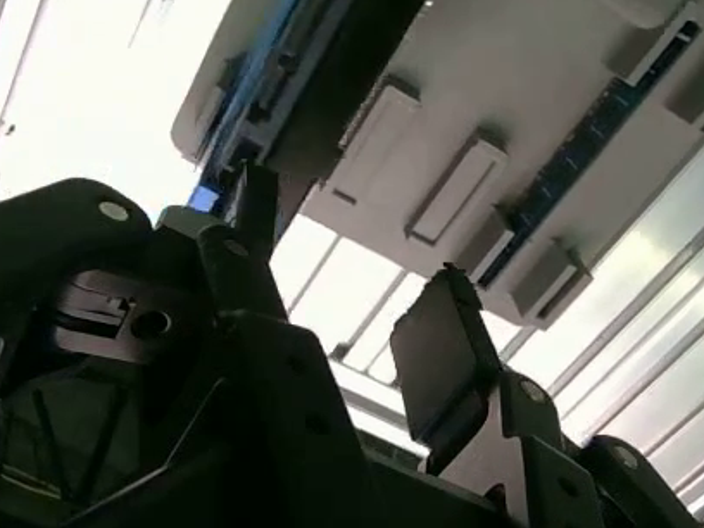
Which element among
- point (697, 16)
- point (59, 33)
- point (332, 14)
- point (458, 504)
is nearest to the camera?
point (458, 504)

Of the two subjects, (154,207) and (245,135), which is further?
(154,207)

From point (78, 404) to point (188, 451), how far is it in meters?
1.379

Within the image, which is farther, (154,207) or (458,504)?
(154,207)

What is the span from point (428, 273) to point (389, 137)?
0.253ft

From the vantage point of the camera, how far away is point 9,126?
1.013ft

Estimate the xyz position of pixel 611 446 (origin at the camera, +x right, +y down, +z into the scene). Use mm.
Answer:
(44, 31, 119)

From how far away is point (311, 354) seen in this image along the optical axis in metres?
0.089

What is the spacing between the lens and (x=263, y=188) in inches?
5.39

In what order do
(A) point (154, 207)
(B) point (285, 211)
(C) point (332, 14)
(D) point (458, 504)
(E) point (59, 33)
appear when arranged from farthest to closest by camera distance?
1. (A) point (154, 207)
2. (E) point (59, 33)
3. (B) point (285, 211)
4. (C) point (332, 14)
5. (D) point (458, 504)

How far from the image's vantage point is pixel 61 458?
3.965 ft

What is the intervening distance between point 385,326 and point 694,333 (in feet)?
0.549

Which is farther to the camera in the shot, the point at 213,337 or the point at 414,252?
the point at 414,252

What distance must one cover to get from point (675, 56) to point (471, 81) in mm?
77

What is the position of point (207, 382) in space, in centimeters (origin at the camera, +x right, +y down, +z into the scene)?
(-2.0, 1.6, 9.1)

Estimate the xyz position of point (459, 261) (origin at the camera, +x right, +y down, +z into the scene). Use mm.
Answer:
(52, -1, 337)

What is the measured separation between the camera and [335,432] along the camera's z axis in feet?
0.258

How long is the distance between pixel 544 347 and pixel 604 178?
0.102 meters

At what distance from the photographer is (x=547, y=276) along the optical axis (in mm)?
332

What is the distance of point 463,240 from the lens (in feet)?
1.100

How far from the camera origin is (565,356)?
385 millimetres

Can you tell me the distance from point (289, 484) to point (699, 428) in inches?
16.21

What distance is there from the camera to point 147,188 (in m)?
0.326
